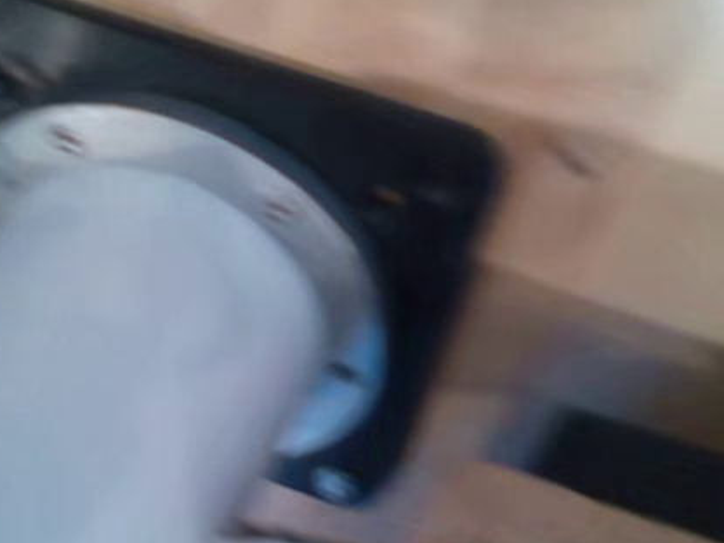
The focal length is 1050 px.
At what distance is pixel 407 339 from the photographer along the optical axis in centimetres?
26.1

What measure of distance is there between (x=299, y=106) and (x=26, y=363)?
0.080m

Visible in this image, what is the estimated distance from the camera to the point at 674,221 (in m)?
0.228

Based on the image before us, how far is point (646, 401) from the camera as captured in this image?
0.856 feet

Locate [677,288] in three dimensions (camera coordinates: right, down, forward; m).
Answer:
(0.069, 0.004, 0.238)

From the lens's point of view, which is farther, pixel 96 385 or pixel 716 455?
pixel 716 455

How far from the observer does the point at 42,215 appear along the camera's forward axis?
0.741ft

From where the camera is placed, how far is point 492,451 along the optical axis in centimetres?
28.9

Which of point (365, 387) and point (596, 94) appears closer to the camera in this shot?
point (596, 94)

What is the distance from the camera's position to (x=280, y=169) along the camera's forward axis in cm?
24.0

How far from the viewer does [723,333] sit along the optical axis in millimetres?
242

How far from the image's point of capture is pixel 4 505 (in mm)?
175

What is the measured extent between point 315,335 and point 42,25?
97mm

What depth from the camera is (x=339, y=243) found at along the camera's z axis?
24.8cm

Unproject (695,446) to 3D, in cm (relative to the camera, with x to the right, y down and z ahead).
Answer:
(8.1, 4.2, 26.3)

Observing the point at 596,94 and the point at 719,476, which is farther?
the point at 719,476

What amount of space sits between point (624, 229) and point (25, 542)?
0.452 feet

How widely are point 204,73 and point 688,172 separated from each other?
0.104 metres

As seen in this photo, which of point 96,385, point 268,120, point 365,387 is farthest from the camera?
point 365,387

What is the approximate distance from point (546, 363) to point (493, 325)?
0.017 meters

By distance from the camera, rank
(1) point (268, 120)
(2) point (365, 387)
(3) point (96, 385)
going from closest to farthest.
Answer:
(3) point (96, 385), (1) point (268, 120), (2) point (365, 387)

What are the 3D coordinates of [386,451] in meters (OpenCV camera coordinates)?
(0.007, 0.050, 0.291)

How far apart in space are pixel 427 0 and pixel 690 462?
0.128 m
